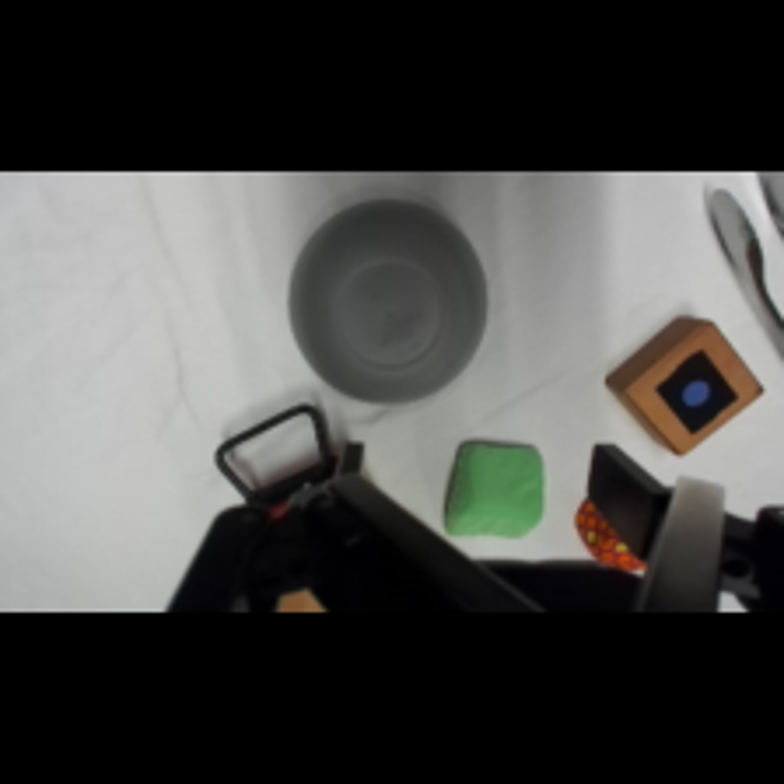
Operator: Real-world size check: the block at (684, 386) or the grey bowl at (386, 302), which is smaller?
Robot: block
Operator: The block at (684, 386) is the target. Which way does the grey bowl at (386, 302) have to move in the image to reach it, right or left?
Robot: right
